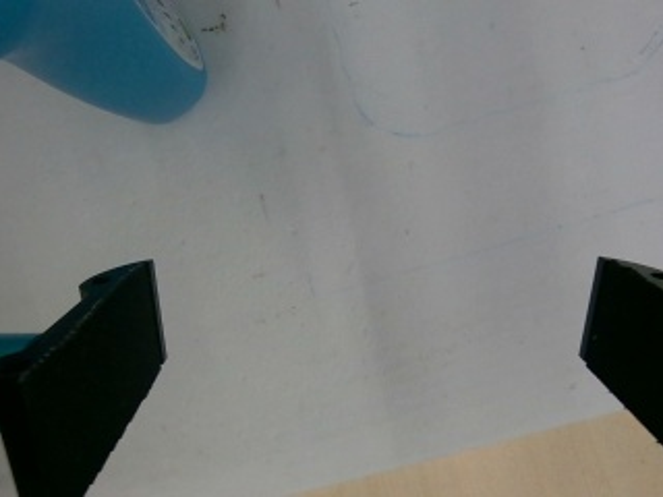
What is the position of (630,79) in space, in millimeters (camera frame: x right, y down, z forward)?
(163, -92, 247)

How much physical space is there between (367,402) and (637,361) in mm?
205

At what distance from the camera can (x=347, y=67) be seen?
0.240 meters

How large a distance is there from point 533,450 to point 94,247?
29.7 centimetres

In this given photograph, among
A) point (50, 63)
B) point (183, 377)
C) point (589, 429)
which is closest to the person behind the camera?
point (50, 63)

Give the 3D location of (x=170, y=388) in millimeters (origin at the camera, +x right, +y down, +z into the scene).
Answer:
(-97, 84, 268)

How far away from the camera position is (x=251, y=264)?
0.843 ft

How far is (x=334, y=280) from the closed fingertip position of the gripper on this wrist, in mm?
148

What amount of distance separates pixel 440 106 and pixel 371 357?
14.8cm

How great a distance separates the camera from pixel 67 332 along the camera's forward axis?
6.7cm

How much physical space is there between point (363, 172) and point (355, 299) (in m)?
0.073

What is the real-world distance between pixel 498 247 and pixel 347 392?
0.124 m

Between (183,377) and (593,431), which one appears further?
(593,431)

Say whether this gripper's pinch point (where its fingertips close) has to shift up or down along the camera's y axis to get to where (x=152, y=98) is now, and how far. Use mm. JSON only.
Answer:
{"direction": "up", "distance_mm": 74}

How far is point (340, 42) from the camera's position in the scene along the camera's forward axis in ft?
0.781

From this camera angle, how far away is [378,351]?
0.882 ft

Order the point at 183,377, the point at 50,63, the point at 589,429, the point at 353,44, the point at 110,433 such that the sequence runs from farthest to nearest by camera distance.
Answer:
the point at 589,429
the point at 183,377
the point at 353,44
the point at 50,63
the point at 110,433

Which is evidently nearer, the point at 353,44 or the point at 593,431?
the point at 353,44

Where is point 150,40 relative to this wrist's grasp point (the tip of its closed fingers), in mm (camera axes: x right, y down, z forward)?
(-71, -83, 46)

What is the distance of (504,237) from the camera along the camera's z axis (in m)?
0.260

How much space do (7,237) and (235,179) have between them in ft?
0.441

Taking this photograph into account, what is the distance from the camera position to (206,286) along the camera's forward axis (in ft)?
0.847

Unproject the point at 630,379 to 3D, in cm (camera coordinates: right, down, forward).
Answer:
(5.8, 2.6, 8.8)

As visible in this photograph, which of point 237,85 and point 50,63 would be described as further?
point 237,85

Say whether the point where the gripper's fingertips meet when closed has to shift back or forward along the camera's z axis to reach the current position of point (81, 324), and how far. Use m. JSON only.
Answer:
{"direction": "back", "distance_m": 0.043}

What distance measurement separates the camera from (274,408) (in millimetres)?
273

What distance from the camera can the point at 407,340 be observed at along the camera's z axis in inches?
10.57
